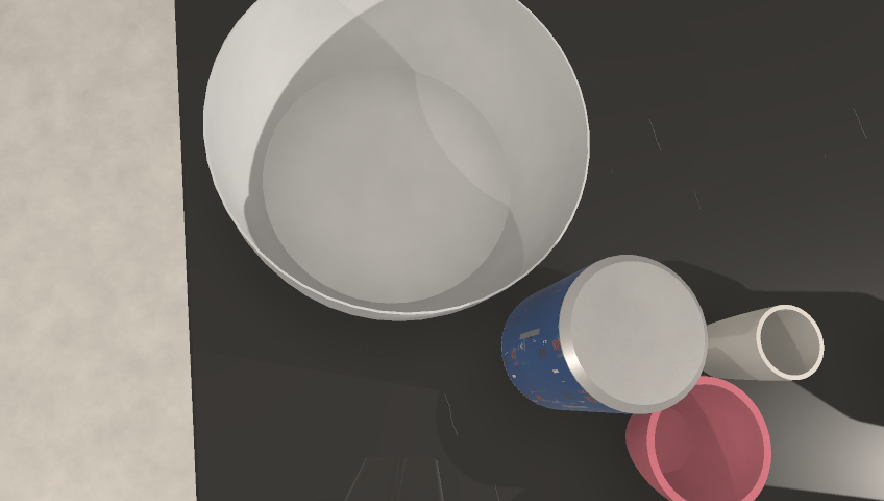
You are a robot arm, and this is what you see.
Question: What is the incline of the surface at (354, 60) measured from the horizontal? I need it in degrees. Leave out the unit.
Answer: 64

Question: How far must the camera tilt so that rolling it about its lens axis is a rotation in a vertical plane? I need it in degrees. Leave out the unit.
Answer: 74

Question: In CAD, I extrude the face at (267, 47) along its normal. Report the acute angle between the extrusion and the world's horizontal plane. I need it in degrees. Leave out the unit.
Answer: 7

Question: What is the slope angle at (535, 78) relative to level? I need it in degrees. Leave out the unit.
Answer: 84

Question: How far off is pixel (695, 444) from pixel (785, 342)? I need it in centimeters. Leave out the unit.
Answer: 8

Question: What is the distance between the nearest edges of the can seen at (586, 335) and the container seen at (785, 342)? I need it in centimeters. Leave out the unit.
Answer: 5

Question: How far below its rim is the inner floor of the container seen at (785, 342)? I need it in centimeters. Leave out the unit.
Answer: 6

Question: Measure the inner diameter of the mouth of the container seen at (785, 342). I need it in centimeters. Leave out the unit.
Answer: 4

